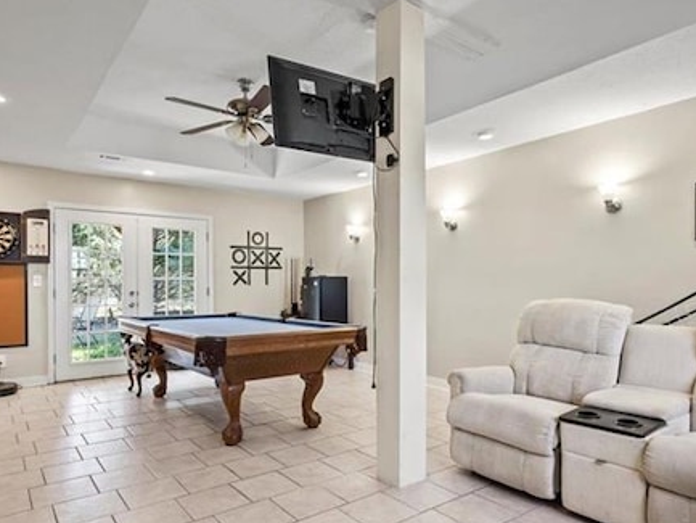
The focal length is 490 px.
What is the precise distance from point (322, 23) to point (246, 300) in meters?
5.01

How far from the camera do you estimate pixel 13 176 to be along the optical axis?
569 centimetres

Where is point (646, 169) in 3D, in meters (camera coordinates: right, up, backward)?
(2.40, 0.72, -3.99)

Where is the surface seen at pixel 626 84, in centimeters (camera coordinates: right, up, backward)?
(194, 123, -352)

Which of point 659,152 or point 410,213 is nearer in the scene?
point 410,213

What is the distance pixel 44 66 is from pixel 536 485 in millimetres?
3937

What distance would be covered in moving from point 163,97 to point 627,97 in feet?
12.3

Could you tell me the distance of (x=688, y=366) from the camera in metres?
2.78

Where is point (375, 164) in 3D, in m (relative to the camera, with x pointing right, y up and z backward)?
(0.16, 0.57, -2.99)

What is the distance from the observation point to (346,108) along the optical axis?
2.81m

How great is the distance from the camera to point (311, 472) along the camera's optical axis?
3014 millimetres

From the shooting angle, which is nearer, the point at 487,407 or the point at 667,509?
the point at 667,509

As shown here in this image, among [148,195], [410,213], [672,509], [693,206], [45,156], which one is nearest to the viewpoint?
[672,509]

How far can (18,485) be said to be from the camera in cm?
277

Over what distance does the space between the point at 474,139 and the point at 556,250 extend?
130 cm

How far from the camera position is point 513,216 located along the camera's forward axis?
4960 mm

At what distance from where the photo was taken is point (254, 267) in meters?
7.51

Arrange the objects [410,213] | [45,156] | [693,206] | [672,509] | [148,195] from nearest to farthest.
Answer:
[672,509] → [410,213] → [693,206] → [45,156] → [148,195]

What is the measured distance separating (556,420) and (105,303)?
5599 millimetres

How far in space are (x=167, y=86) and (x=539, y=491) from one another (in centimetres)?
394

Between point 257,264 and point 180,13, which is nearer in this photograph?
point 180,13

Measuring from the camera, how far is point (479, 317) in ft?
16.9

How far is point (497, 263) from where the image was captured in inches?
199
